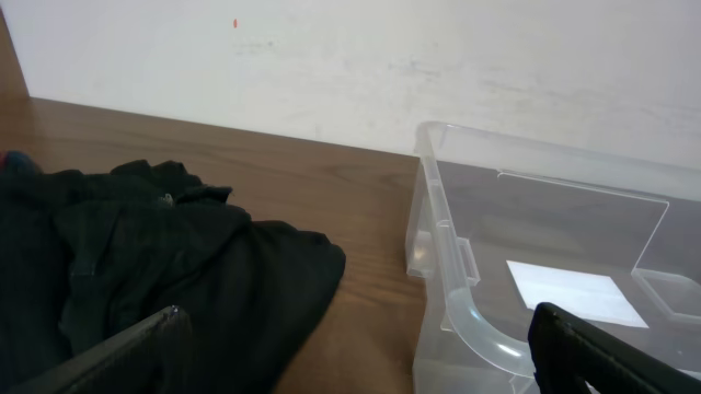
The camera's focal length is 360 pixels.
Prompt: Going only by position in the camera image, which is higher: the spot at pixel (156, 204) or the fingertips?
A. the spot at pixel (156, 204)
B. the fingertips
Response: A

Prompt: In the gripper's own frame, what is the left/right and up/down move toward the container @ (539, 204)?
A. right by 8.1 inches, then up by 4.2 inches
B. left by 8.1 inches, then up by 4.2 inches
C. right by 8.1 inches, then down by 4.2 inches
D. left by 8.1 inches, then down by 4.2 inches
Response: C

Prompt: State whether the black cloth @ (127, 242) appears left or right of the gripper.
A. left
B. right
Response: A

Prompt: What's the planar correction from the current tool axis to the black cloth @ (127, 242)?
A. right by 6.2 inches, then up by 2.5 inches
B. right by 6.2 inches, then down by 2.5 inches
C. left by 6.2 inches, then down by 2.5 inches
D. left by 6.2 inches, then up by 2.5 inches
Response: C

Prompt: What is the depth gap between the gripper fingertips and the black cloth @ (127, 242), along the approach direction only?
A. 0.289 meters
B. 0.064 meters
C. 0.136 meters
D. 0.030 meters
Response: C

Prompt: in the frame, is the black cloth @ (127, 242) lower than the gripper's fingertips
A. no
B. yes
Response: A

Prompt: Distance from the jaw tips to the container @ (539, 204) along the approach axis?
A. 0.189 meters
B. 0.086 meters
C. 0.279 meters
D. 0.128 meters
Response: C

